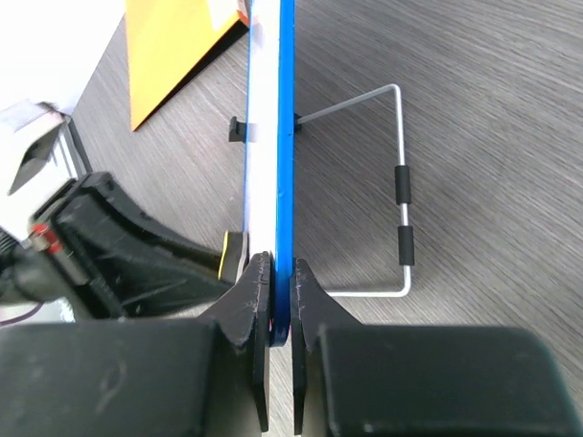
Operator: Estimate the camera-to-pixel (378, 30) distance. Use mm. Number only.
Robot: 310
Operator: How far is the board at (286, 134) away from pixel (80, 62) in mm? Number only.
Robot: 745
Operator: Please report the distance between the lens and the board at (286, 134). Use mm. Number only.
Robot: 130
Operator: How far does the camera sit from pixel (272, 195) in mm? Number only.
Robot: 135
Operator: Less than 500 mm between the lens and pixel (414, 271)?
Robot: Yes.
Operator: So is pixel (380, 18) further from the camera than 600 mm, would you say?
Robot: No.
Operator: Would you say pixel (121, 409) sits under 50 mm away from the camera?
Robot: Yes.
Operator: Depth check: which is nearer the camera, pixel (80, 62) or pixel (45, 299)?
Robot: pixel (45, 299)
